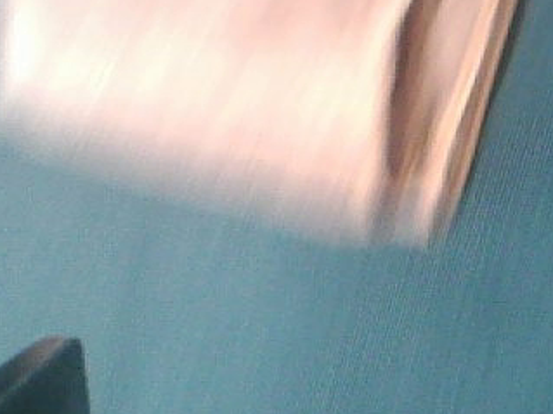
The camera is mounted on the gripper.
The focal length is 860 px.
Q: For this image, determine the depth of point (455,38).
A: 26.0 centimeters
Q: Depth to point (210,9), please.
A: 29.6 centimeters
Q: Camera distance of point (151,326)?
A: 33.4 centimeters
